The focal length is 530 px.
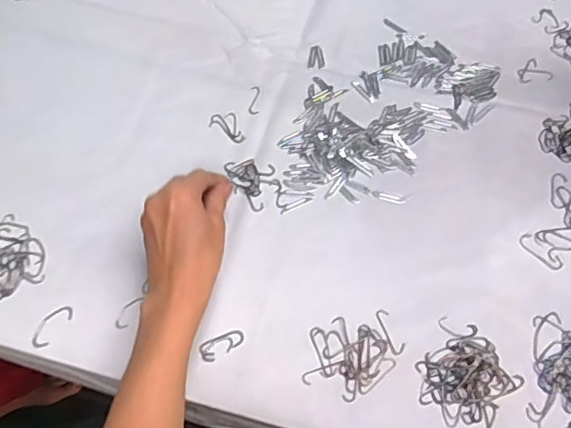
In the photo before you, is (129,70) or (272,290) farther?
(129,70)

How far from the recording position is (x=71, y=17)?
63.1cm

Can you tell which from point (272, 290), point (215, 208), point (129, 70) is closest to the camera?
point (215, 208)

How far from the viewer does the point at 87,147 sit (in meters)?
0.550

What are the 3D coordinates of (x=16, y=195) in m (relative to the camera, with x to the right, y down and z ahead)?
(-0.264, -0.019, 0.519)

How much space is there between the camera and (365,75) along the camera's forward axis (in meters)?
0.604

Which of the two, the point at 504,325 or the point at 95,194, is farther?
the point at 95,194

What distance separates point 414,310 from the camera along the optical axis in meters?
0.484

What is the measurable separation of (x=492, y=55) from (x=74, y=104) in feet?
1.584

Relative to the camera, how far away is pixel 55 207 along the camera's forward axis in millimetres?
515

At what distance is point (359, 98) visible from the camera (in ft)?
1.933

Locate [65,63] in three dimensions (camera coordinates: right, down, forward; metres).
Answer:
(-0.249, -0.171, 0.599)

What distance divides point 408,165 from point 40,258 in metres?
0.373

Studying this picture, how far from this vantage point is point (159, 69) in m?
0.603

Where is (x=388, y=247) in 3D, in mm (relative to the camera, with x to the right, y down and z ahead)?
(101, 33, 517)

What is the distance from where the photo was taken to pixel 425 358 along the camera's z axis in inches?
18.22

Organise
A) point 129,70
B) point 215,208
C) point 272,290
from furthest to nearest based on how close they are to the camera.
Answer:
point 129,70
point 272,290
point 215,208

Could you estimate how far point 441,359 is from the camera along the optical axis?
0.462 m

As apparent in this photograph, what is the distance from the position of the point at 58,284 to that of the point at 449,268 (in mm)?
364

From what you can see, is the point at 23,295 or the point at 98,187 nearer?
the point at 23,295

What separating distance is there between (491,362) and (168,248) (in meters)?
0.295

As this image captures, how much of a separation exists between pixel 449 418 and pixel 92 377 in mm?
302

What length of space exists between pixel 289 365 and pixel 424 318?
5.12 inches
